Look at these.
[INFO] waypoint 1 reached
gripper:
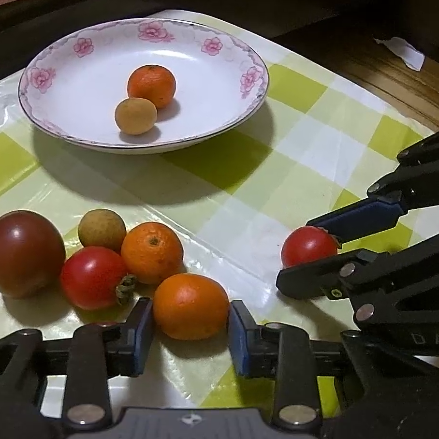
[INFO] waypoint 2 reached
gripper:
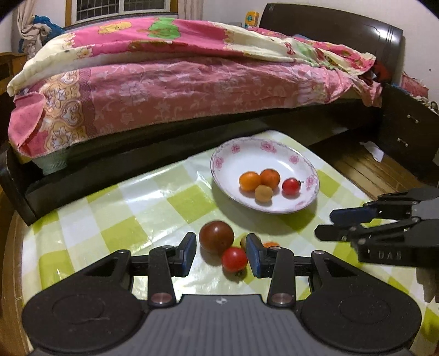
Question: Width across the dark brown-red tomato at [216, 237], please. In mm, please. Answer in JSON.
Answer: {"value_mm": 39}

